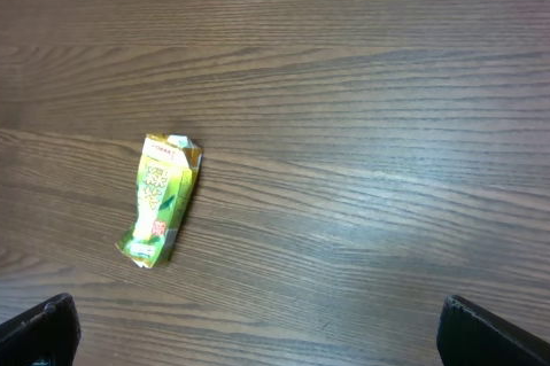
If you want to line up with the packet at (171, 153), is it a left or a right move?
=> left
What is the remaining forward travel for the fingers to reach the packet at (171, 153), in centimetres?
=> 28.9 centimetres
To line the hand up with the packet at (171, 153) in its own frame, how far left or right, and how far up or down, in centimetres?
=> left 8.9 centimetres, down 6.5 centimetres
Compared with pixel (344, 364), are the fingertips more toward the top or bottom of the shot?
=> top
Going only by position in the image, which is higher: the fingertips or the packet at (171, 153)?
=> the packet at (171, 153)
